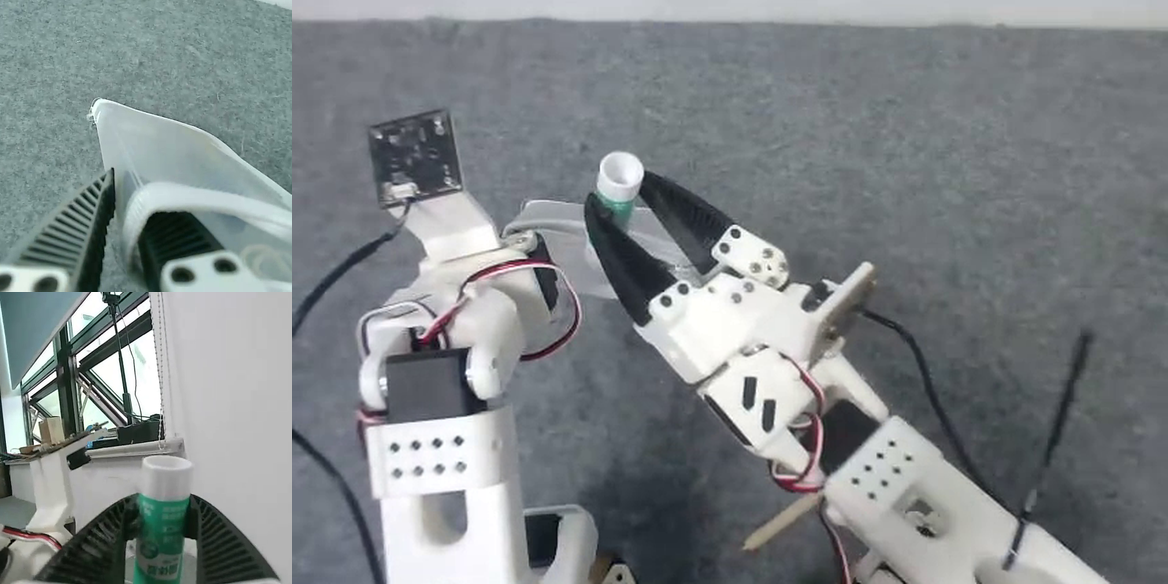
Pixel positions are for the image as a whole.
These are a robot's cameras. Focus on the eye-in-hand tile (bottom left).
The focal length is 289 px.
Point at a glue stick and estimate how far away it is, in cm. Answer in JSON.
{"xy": [162, 522], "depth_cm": 11.4}
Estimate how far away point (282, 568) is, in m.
0.49
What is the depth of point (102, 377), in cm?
118.5
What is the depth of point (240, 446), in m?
0.53
